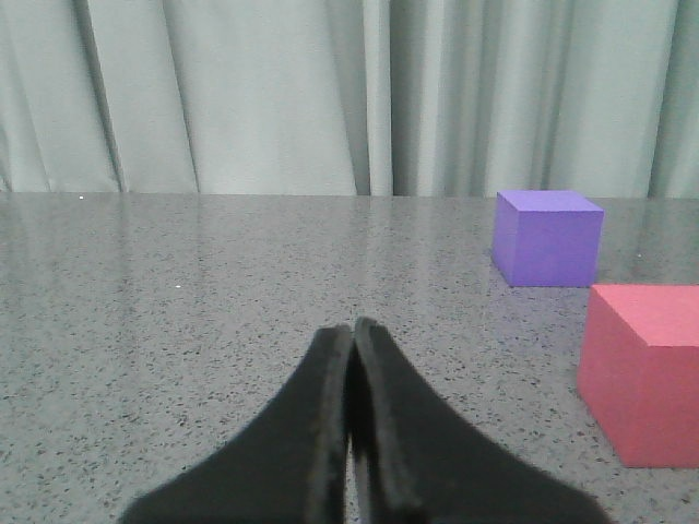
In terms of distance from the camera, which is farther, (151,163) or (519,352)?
(151,163)

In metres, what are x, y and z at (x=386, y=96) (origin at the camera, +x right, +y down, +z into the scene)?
(0.041, -0.164, 0.622)

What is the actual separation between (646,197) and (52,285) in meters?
0.637

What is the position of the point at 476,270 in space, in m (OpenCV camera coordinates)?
(0.102, 0.026, 0.432)

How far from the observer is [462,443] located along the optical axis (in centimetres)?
7.2

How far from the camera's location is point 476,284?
1.335 feet

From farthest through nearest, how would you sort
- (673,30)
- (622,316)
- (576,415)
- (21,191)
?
(21,191) > (673,30) > (576,415) > (622,316)

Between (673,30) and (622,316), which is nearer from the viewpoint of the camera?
(622,316)

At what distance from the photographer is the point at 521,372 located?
0.294 metres

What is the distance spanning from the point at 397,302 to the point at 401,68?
0.353 meters

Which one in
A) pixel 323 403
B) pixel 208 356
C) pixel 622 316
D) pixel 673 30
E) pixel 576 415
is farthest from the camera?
pixel 673 30

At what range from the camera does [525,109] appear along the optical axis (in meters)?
0.631

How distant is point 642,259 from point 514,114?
0.809 feet

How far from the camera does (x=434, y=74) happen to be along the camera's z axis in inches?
24.22

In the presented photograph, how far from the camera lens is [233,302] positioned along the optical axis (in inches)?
14.86

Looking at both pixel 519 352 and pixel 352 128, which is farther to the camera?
pixel 352 128

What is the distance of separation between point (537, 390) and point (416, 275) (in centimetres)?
15.9

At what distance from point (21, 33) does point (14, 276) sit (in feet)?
1.077

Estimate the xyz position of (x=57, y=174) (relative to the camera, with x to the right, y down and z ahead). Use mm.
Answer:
(-359, -78, 662)

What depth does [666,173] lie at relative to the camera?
2.137ft

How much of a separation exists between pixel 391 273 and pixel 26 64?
49.5 cm

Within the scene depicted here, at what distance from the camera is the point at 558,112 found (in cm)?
65.9

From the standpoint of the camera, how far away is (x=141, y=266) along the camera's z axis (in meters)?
0.443
